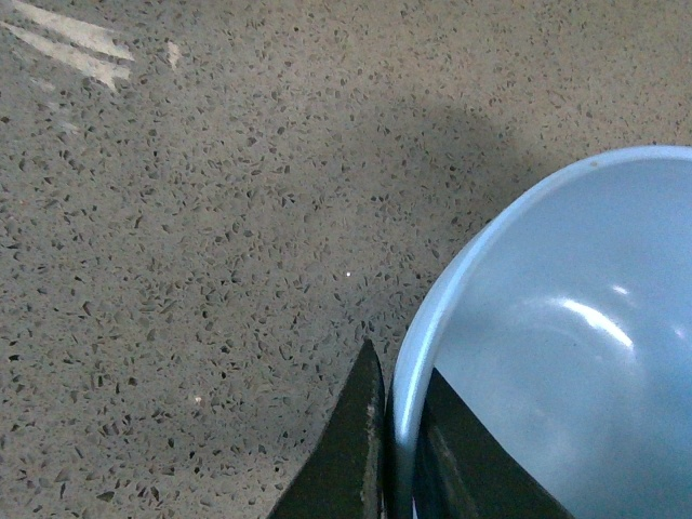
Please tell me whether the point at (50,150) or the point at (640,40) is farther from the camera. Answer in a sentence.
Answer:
Measured from the camera, the farther of the point at (50,150) and the point at (640,40) is the point at (640,40).
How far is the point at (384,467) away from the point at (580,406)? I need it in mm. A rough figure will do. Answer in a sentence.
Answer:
Between the point at (384,467) and the point at (580,406), the distance is 100 mm.
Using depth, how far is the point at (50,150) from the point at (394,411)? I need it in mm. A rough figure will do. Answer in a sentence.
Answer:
The estimated distance from the point at (394,411) to the point at (50,150) is 122 mm.
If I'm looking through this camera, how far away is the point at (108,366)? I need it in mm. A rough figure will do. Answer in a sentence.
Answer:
The point at (108,366) sits 115 mm from the camera.
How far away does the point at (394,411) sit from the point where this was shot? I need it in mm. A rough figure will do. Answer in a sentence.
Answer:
From the viewpoint of this photo, the point at (394,411) is 77 mm away.
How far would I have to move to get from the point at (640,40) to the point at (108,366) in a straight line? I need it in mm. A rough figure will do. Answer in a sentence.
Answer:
The distance of the point at (640,40) from the point at (108,366) is about 279 mm.
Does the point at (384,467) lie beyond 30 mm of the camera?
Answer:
Yes.
